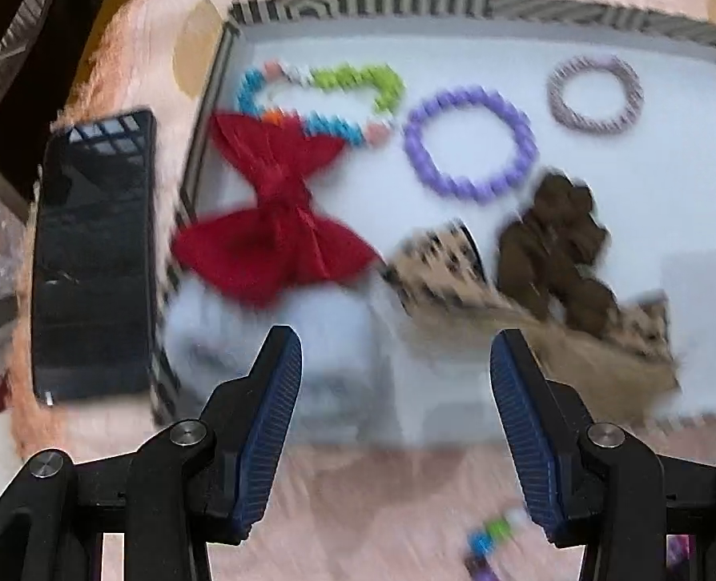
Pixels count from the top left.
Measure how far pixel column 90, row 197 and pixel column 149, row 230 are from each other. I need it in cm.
4.5 centimetres
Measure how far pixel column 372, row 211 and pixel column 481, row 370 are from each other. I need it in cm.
8.8 centimetres
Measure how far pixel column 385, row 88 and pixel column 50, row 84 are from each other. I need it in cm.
35.3 centimetres
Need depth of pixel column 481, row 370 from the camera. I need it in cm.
20.3 centimetres
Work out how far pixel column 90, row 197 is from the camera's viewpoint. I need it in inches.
9.3 inches
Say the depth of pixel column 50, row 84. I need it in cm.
37.6 centimetres
